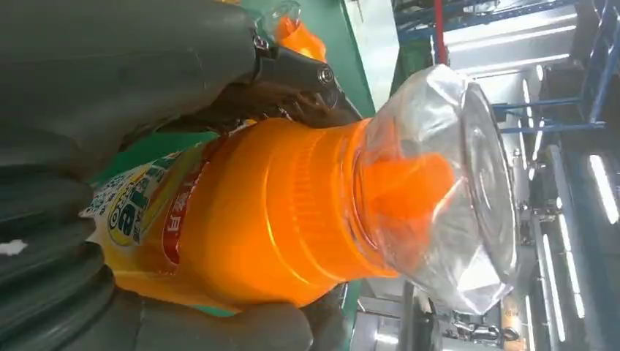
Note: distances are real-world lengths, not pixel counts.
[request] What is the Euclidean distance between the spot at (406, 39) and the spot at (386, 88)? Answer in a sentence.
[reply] The spot at (386, 88) lies at a distance from the spot at (406, 39) of about 169.9 cm.
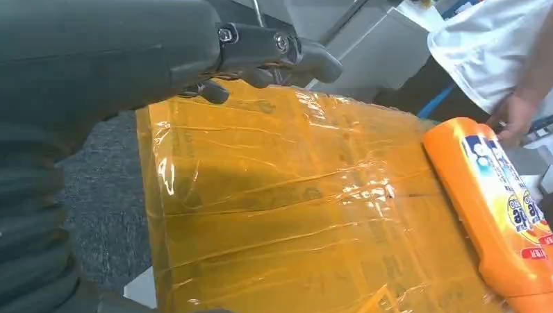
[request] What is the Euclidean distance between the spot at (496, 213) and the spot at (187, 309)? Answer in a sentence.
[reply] The spot at (187, 309) lies at a distance from the spot at (496, 213) of about 39.3 cm.
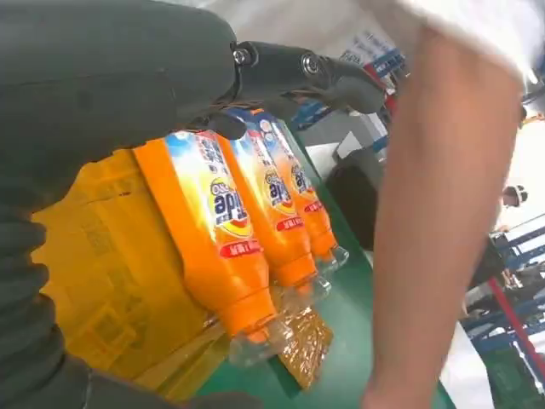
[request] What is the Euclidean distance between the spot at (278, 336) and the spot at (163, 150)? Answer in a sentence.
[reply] The spot at (163, 150) lies at a distance from the spot at (278, 336) of about 21.4 cm.
